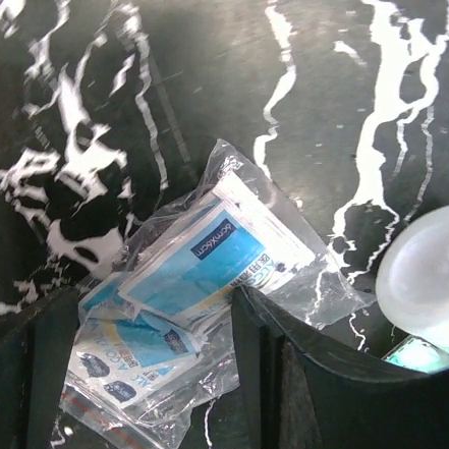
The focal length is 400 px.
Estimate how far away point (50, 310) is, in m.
0.115
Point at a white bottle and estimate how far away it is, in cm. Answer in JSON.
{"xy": [438, 280], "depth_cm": 12.6}
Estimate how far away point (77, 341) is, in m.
0.152
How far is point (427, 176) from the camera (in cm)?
13.9
